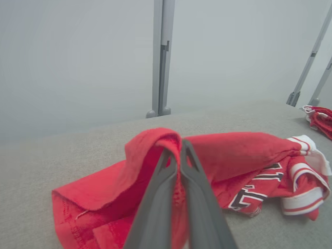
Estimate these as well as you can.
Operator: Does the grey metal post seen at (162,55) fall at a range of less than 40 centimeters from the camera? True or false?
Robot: False.
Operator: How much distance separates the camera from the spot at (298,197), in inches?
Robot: Somewhere near 7.6 inches.
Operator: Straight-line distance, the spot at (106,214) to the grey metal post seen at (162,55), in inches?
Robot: roughly 23.7 inches
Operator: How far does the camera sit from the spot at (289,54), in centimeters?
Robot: It's 93.8 centimeters away.
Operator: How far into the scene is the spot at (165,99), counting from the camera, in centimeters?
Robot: About 76.5 centimeters.
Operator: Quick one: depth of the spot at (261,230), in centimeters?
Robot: I'd estimate 19.5 centimeters.
